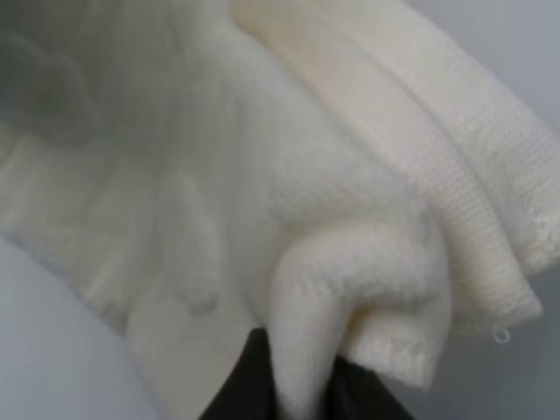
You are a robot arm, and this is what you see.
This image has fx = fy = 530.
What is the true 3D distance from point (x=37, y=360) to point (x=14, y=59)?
Roughly 11 cm.
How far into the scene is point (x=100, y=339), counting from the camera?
Roughly 20 cm.
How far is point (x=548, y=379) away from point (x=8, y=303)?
Roughly 20 cm.
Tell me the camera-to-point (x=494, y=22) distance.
Roughly 17 cm.
